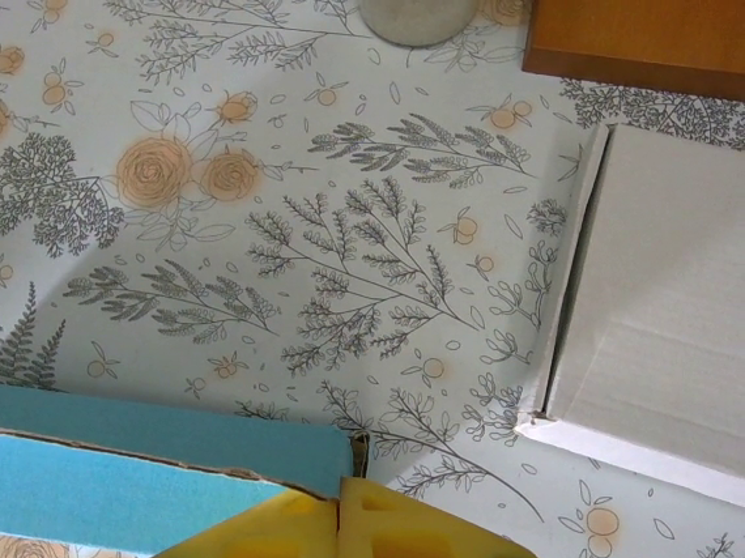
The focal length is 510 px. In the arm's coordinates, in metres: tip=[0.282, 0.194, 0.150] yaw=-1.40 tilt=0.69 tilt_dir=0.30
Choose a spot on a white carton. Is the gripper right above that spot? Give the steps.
White carton: at (667, 327)
Where the gripper would land: (365, 468)
Gap right in the image ≈ 0.120 m
Gap up in the image ≈ 0.052 m
Image right, in the arm's axes = (cos(yaw), sin(yaw)) = (cos(-1.40), sin(-1.40)) = (0.170, -0.985)
Image up, in the arm's axes = (-sin(yaw), cos(yaw)) = (0.985, 0.170)
Move = gap right * image right + gap up * image up = 0.120 * (0.170, -0.985) + 0.052 * (0.985, 0.170) = (0.072, -0.109) m
Target = tip + move = (0.282, 0.194) + (0.072, -0.109) = (0.354, 0.085) m
Length of the move = sqrt(0.072^2 + (-0.109)^2) = 0.131 m
Lined up (within 0.02 m)? 0.131 >= 0.02, so no
